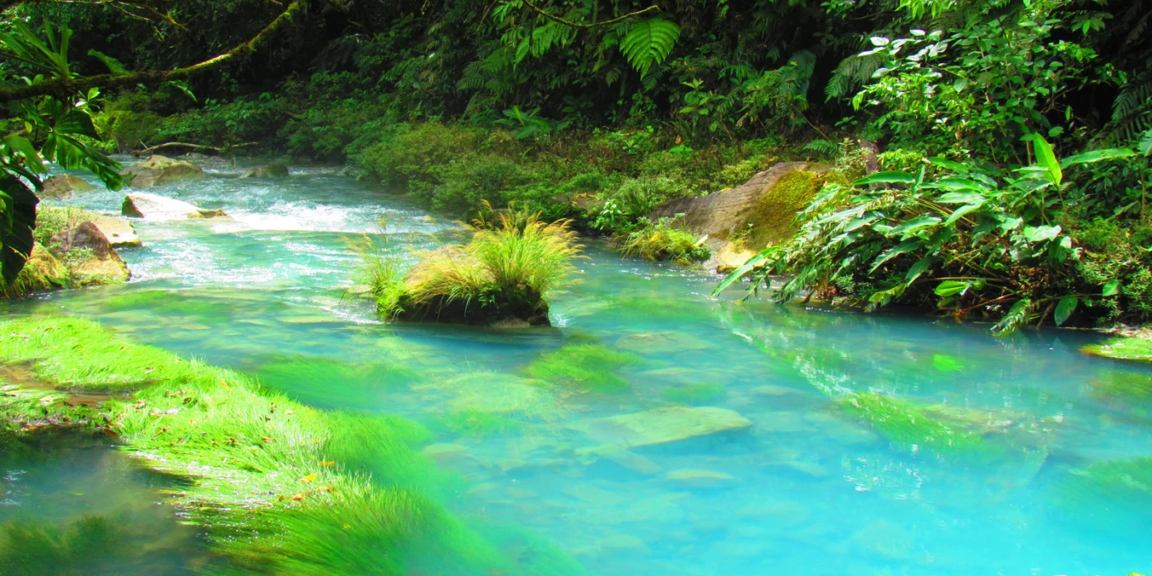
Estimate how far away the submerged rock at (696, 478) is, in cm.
368.9
